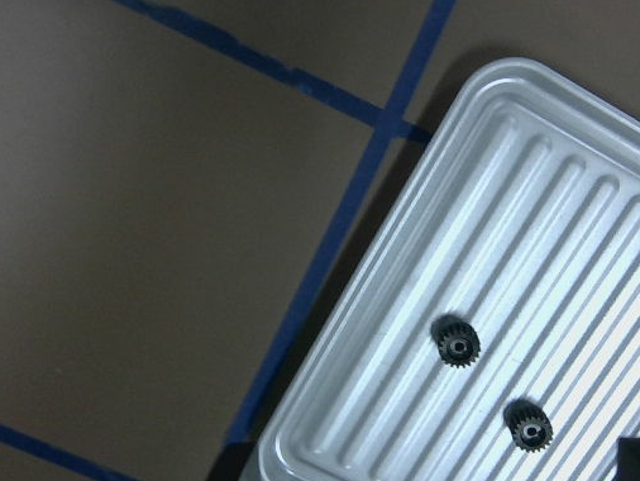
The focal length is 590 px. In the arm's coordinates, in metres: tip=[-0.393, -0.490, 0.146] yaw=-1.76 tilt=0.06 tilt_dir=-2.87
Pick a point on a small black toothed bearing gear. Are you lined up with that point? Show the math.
Small black toothed bearing gear: at (457, 339)
Where the gripper would land: (406, 307)
Gap right in the image ≈ 0.025 m
Gap up in the image ≈ -0.016 m
Image right, in the arm's axes = (cos(yaw), sin(yaw)) = (cos(-1.76), sin(-1.76)) = (-0.188, -0.982)
Image up, in the arm's axes = (-sin(yaw), cos(yaw)) = (0.982, -0.188)
Move = gap right · image right + gap up · image up = 0.025 · (-0.188, -0.982) + (-0.016) · (0.982, -0.188) = (-0.020, -0.022) m
New position = tip + move = (-0.393, -0.490) + (-0.020, -0.022) = (-0.413, -0.512) m
Distance to move = √((-0.020)² + (-0.022)²) = 0.030 m
Lined up (within 0.02 m)? 0.030 ≥ 0.02, so no
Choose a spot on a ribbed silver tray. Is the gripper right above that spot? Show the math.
Ribbed silver tray: at (617, 274)
Where the gripper would land: (406, 307)
Gap right in the image ≈ 0.109 m
Gap up in the image ≈ 0.015 m
Image right, in the arm's axes = (cos(yaw), sin(yaw)) = (cos(-1.76), sin(-1.76)) = (-0.188, -0.982)
Image up, in the arm's axes = (-sin(yaw), cos(yaw)) = (0.982, -0.188)
Move = gap right · image right + gap up · image up = 0.109 · (-0.188, -0.982) + 0.015 · (0.982, -0.188) = (-0.006, -0.110) m
New position = tip + move = (-0.393, -0.490) + (-0.006, -0.110) = (-0.399, -0.600) m
Distance to move = √((-0.006)² + (-0.110)²) = 0.110 m
Lined up (within 0.02 m)? 0.110 ≥ 0.02, so no
